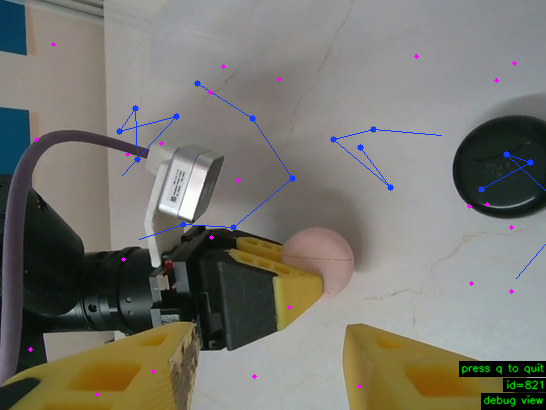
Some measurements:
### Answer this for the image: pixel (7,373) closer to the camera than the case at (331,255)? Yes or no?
yes

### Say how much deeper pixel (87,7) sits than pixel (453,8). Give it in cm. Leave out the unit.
56.0

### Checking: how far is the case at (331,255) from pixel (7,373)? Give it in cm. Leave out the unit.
18.6

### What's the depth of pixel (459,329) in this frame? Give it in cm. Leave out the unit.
21.0

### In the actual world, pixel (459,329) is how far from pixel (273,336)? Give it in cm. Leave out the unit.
17.5

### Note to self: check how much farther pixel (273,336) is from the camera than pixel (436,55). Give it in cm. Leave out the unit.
12.4

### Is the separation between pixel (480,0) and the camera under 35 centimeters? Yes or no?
yes

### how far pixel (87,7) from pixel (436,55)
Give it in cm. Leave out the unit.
80.7

